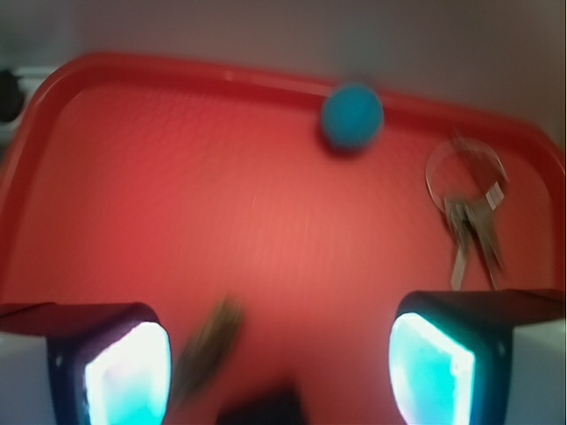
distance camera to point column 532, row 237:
21 cm
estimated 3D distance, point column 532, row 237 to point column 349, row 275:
15 cm
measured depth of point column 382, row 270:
20 cm
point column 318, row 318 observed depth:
19 cm
